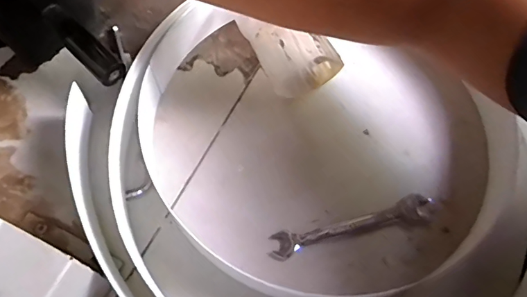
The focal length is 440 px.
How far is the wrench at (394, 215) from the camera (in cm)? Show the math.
Edge pixels: (269, 252), (438, 210)
Real size across the view ≈ 13.9 cm
Apparent size = √((438 − 269)² + (252 − 210)²) = 174 px
Distance from the camera = focal length × real size / apparent size = 440 × 13.9 / 174 = 35.1 cm
